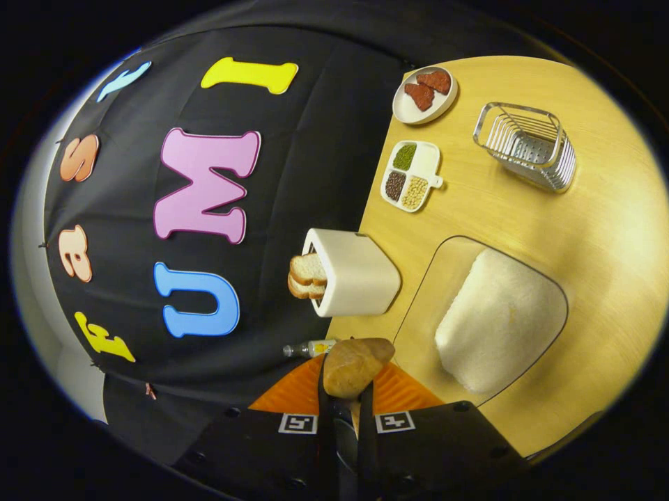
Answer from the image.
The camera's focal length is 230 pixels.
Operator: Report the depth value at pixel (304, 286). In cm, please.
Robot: 42.7 centimeters.
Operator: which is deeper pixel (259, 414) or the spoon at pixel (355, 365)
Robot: The spoon at pixel (355, 365).
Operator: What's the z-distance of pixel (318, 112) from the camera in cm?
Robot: 54.9 centimeters.
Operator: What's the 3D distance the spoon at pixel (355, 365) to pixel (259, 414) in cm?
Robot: 5.2 centimeters.
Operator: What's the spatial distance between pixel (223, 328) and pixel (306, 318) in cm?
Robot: 31.8 centimeters.
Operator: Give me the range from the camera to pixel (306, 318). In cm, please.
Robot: 79.6 centimeters.
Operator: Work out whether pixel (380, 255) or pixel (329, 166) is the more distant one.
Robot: Pixel (329, 166).
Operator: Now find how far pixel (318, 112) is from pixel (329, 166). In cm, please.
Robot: 20.5 centimeters.
